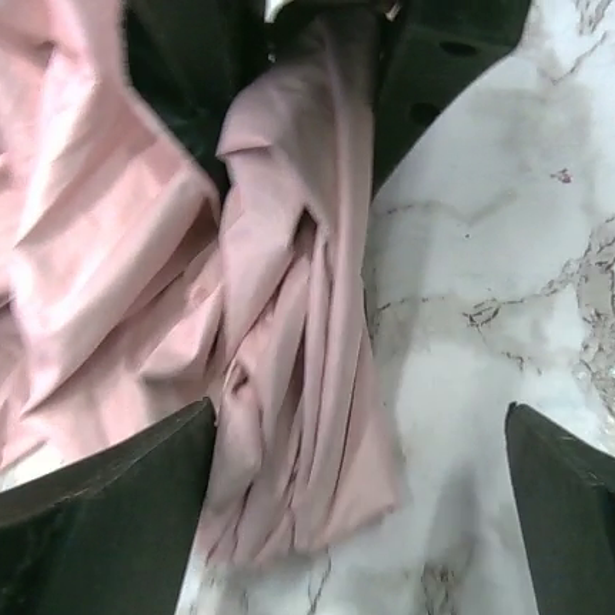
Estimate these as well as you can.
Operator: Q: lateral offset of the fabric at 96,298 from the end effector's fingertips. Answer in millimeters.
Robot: 68 millimeters left
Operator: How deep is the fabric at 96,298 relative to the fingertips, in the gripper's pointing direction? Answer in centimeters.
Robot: ~2 centimeters
